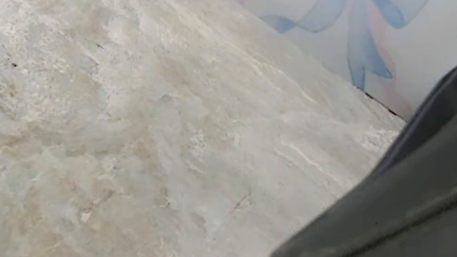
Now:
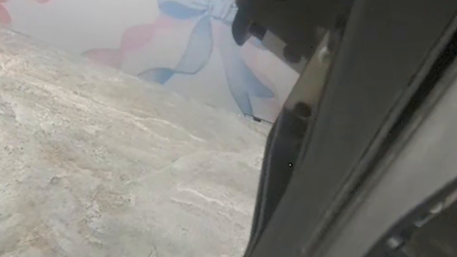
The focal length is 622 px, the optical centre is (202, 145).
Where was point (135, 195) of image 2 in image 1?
[240, 135]
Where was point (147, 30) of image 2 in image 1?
out of view
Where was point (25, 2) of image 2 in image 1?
out of view
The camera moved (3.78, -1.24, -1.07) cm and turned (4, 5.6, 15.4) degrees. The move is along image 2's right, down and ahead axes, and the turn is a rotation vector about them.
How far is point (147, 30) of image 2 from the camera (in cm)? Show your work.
Same point in image 1: out of view, so can't triangulate
Depth by eye: about 69.8 cm
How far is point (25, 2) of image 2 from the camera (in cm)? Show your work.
Same point in image 1: out of view, so can't triangulate
Depth by eye: about 71.2 cm
